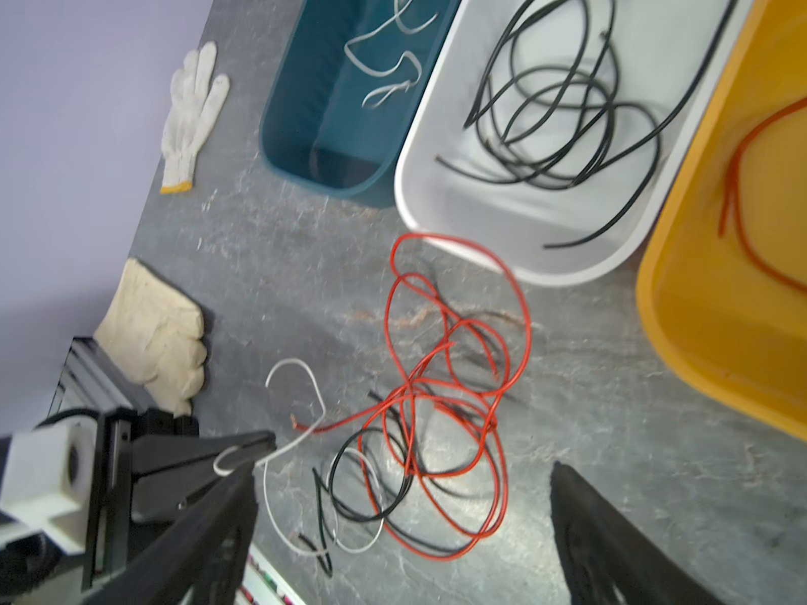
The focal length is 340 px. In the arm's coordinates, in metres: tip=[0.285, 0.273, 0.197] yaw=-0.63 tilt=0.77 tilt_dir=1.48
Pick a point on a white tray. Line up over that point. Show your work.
White tray: at (512, 217)
Where the gripper would land: (507, 402)
Error right in the image ≈ 0.012 m
Error up in the image ≈ 0.134 m
Image right, in the arm's axes = (cos(yaw), sin(yaw)) = (cos(-0.63), sin(-0.63)) = (0.808, -0.589)
Image up, in the arm's axes = (-sin(yaw), cos(yaw)) = (0.589, 0.808)
Move = error right * image right + error up * image up = 0.012 * (0.808, -0.589) + 0.134 * (0.589, 0.808) = (0.089, 0.101) m
New position = tip + move = (0.285, 0.273) + (0.089, 0.101) = (0.374, 0.374) m
Length of the move = sqrt(0.089^2 + 0.101^2) = 0.135 m
Lined up before moving (within 0.02 m)? 0.135 >= 0.02, so no
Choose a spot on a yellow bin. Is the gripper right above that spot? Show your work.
Yellow bin: at (757, 343)
Where the gripper would land: (507, 402)
Error right in the image ≈ 0.144 m
Error up in the image ≈ 0.038 m
Image right, in the arm's axes = (cos(yaw), sin(yaw)) = (cos(-0.63), sin(-0.63)) = (0.808, -0.589)
Image up, in the arm's axes = (-sin(yaw), cos(yaw)) = (0.589, 0.808)
Move = error right * image right + error up * image up = 0.144 * (0.808, -0.589) + 0.038 * (0.589, 0.808) = (0.139, -0.054) m
New position = tip + move = (0.285, 0.273) + (0.139, -0.054) = (0.424, 0.219) m
Length of the move = sqrt(0.139^2 + (-0.054)^2) = 0.149 m
Lined up (within 0.02 m)? 0.149 >= 0.02, so no
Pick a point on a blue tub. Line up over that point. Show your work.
Blue tub: at (331, 143)
Where the gripper would land: (507, 402)
Error right in the image ≈ -0.169 m
Error up in the image ≈ 0.244 m
Image right, in the arm's axes = (cos(yaw), sin(yaw)) = (cos(-0.63), sin(-0.63)) = (0.808, -0.589)
Image up, in the arm's axes = (-sin(yaw), cos(yaw)) = (0.589, 0.808)
Move = error right * image right + error up * image up = -0.169 * (0.808, -0.589) + 0.244 * (0.589, 0.808) = (0.007, 0.297) m
New position = tip + move = (0.285, 0.273) + (0.007, 0.297) = (0.292, 0.570) m
Length of the move = sqrt(0.007^2 + 0.297^2) = 0.297 m
Lined up before moving (within 0.02 m)? 0.297 >= 0.02, so no
